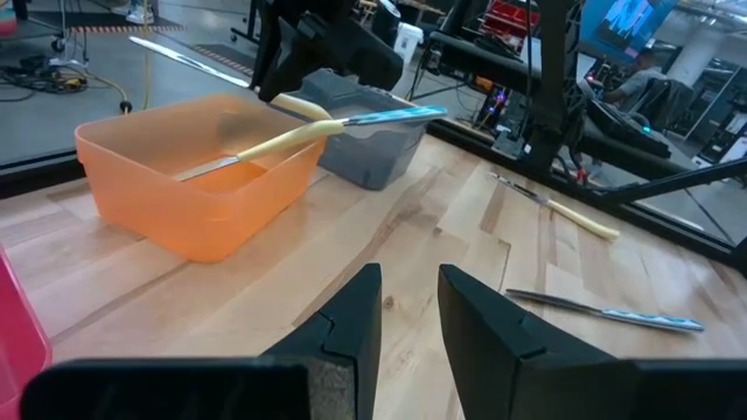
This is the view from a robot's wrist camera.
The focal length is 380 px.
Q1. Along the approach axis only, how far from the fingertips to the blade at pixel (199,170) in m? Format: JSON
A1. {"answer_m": 0.247}

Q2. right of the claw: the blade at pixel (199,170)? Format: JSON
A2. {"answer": false}

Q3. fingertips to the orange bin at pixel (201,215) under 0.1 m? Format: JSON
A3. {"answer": false}

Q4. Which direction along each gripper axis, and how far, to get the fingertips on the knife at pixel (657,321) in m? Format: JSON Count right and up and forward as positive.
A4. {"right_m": 0.285, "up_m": -0.186, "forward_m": 0.237}

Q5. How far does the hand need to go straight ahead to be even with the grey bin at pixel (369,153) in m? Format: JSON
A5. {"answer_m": 0.345}

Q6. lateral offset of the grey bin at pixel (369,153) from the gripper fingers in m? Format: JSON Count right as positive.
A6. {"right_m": -0.020}

